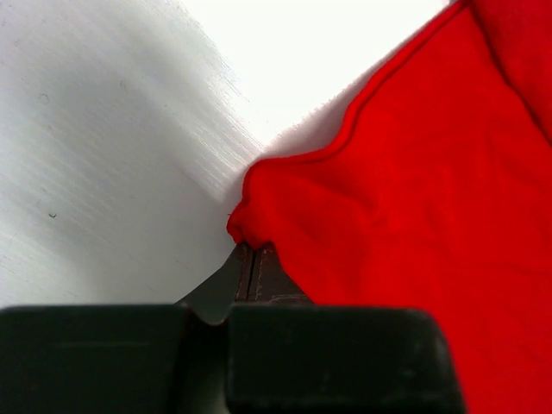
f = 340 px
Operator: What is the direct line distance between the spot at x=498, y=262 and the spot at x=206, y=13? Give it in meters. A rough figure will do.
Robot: 0.18
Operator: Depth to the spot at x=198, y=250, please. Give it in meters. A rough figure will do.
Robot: 0.15
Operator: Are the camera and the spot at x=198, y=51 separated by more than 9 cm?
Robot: Yes.
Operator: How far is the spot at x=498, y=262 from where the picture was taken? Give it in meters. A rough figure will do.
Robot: 0.18
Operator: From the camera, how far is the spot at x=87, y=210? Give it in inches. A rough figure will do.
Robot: 5
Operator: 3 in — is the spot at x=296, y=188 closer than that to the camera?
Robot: No.
